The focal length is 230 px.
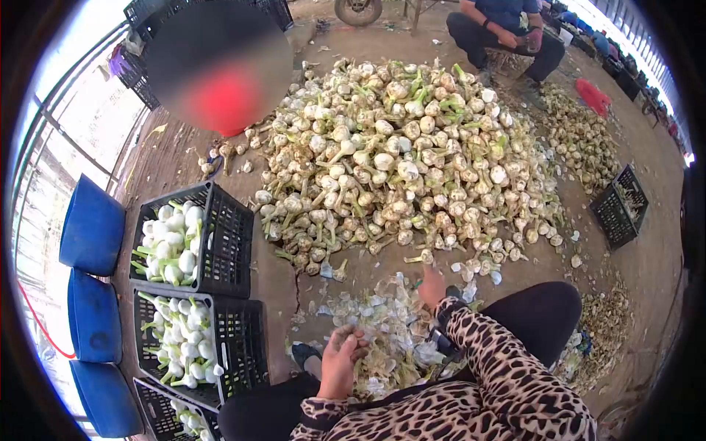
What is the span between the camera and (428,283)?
1.678 ft

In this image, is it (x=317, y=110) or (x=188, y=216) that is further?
(x=317, y=110)

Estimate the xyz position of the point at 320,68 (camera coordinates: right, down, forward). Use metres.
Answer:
(-0.203, -0.870, 1.102)

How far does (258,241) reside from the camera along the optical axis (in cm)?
64.3

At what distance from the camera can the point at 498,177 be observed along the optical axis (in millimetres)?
594

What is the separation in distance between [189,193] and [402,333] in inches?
27.98

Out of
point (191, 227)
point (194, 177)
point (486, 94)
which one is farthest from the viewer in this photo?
point (194, 177)

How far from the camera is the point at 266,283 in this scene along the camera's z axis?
60.1cm

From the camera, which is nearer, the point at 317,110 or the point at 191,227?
the point at 191,227

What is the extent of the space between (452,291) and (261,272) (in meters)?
0.59

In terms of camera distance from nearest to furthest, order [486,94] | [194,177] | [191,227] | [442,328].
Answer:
[442,328], [191,227], [486,94], [194,177]

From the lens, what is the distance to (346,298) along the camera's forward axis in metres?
0.67

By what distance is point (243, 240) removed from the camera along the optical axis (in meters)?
0.61

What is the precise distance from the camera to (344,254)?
72.3 centimetres

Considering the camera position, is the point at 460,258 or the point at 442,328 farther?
the point at 460,258

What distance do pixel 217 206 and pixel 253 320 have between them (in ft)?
1.02

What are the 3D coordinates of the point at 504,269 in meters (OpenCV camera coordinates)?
(0.532, 0.187, 0.661)

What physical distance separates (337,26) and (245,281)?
6.437ft

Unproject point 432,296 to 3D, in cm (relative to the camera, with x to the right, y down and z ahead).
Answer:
(17.9, 18.3, 48.0)

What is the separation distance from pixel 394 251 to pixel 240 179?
59.2 cm

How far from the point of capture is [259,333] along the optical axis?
51.4 cm

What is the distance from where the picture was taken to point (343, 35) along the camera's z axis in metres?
1.26

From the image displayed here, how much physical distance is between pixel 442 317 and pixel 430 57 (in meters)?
1.30
